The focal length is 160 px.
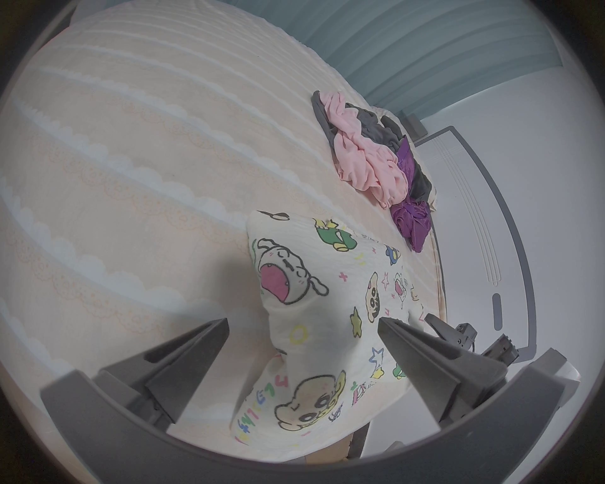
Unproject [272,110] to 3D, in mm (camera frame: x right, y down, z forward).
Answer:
(-44, -195, 200)

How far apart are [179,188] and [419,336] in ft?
0.590

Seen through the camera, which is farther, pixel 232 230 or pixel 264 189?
pixel 264 189

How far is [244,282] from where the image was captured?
0.125 meters

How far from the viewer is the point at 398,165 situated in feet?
1.000

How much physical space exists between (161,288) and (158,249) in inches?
1.07

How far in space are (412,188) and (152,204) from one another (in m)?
0.584

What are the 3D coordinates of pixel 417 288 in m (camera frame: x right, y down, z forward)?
(0.337, 0.134, 0.406)

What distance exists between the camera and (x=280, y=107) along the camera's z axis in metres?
0.214

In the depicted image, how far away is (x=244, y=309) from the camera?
0.389ft

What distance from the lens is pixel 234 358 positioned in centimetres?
10.1

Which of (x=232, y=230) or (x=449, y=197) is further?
(x=449, y=197)

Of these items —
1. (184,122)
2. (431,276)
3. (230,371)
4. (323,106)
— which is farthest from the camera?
(431,276)

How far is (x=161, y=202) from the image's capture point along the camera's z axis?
0.097 meters

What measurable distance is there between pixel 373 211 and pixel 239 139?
0.880 feet

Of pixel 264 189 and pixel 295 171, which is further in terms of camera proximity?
pixel 295 171

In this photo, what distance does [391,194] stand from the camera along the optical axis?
0.282 meters

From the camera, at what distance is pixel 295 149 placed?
0.674 ft

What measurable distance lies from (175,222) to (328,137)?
0.292 m

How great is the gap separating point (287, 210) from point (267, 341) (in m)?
0.126

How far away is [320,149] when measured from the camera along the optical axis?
247 mm

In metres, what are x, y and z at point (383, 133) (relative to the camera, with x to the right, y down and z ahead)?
(0.178, -0.239, 0.294)

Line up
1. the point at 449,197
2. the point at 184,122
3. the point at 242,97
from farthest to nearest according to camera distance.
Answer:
the point at 449,197 → the point at 242,97 → the point at 184,122
